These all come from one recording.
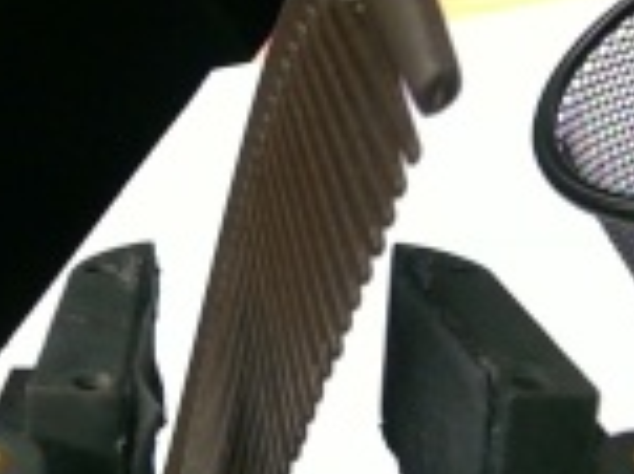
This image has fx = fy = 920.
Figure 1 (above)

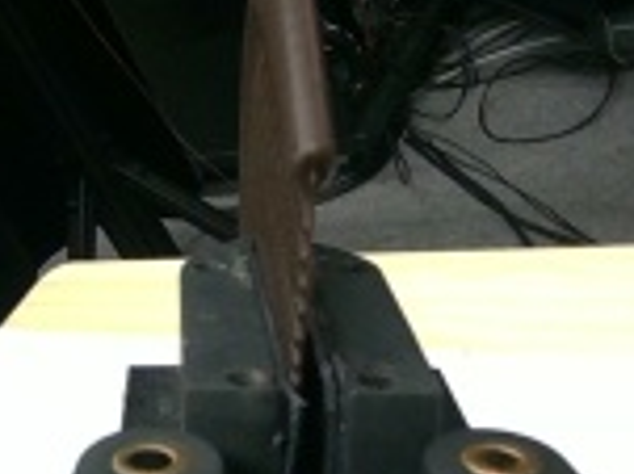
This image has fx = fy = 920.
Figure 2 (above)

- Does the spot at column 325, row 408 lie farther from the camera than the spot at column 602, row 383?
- no
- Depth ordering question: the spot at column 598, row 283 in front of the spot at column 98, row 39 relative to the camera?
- yes
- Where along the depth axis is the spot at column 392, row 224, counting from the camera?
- ~69.1 inches
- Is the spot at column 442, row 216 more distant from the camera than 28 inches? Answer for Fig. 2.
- yes
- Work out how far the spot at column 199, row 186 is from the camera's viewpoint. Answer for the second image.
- ~73.7 inches
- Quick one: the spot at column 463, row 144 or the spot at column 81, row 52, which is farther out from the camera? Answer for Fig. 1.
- the spot at column 81, row 52
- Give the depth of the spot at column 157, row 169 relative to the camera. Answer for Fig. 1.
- ~23.2 inches
